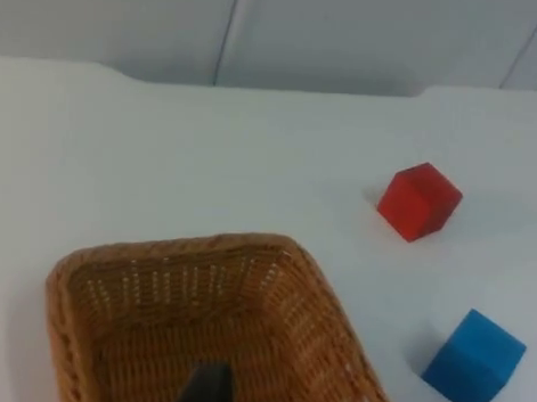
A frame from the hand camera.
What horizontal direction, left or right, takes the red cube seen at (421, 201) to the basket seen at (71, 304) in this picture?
Left
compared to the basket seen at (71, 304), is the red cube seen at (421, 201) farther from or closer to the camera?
Farther
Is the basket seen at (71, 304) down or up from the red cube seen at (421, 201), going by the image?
Down
